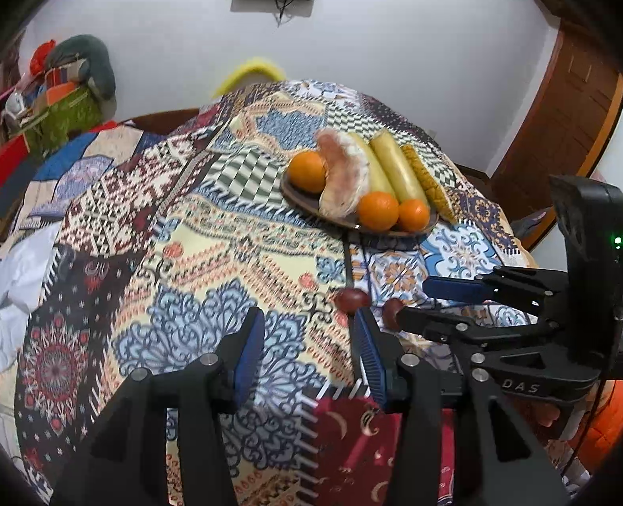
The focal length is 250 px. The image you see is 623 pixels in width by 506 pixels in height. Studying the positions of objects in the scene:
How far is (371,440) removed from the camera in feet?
0.364

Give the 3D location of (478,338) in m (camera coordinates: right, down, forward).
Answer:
(0.087, 0.045, 0.100)

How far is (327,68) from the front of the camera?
107.3cm

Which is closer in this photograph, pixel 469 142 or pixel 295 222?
pixel 295 222

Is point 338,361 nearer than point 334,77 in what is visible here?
Yes

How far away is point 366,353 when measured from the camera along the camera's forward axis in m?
0.091

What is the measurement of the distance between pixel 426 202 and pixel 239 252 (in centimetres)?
19.0

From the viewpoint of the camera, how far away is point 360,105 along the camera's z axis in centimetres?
49.4

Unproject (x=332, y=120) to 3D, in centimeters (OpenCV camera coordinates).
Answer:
(4.0, -25.5, 42.0)

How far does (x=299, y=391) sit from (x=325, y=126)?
0.416 m

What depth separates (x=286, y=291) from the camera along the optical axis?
179mm

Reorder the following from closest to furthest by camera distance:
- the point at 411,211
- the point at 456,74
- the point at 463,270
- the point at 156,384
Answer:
1. the point at 156,384
2. the point at 411,211
3. the point at 463,270
4. the point at 456,74

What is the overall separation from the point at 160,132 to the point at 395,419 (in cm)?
93.2

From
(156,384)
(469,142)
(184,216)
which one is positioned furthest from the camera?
(469,142)

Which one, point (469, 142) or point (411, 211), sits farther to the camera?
point (469, 142)

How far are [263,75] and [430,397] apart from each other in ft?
4.680

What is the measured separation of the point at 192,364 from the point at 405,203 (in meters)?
0.208

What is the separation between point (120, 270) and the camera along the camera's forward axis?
158 mm

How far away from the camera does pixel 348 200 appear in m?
0.214

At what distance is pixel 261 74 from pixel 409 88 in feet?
2.965

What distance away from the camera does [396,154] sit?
0.799 ft

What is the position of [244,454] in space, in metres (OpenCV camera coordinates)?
(-0.037, 0.110, 0.096)

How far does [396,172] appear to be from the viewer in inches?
9.45
